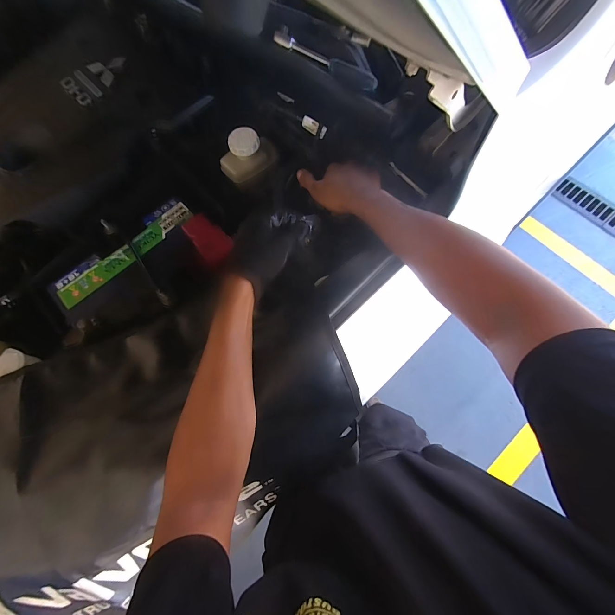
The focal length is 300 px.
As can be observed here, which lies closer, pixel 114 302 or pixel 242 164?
pixel 114 302

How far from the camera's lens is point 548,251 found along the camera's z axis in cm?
176.3

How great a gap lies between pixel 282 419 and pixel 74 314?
40.8 centimetres

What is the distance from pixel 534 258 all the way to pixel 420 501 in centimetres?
201.5

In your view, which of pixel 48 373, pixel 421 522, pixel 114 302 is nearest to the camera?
pixel 421 522

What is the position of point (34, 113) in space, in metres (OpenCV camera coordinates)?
(-0.565, -0.401, 0.621)

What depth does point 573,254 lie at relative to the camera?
1.68 m

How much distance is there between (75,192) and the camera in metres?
0.58

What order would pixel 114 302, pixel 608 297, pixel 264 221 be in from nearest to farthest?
1. pixel 264 221
2. pixel 114 302
3. pixel 608 297

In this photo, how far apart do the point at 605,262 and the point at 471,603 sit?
2286mm

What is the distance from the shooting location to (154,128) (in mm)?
617

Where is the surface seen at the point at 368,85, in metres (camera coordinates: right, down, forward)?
(0.096, -0.348, 0.469)

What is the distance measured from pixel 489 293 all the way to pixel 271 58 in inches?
22.22

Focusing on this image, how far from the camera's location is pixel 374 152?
50.7 cm

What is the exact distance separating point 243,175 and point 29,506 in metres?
0.59

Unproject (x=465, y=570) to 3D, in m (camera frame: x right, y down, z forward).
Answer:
(0.096, 0.159, 0.181)

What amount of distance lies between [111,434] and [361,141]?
1.921ft

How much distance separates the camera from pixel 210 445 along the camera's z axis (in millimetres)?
324

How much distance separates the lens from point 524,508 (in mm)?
221

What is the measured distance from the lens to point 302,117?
54.5 cm

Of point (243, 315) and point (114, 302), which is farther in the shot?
point (114, 302)

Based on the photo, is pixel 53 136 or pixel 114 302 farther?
pixel 53 136

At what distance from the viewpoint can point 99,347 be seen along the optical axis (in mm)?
472
